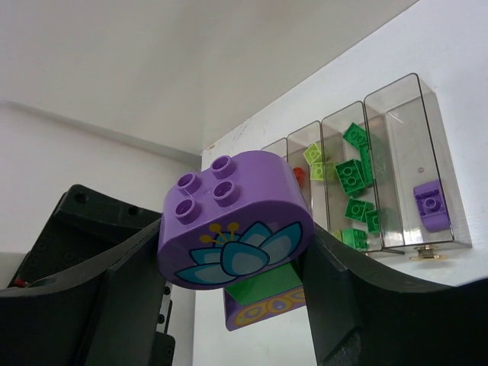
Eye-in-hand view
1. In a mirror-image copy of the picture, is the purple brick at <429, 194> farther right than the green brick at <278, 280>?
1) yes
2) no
2) no
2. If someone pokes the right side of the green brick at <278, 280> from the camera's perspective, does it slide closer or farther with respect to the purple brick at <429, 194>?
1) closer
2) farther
2) farther
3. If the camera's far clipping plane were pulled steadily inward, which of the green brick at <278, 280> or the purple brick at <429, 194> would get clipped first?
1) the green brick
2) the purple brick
2) the purple brick
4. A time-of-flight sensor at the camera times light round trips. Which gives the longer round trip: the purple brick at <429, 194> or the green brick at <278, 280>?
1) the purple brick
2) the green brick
1) the purple brick
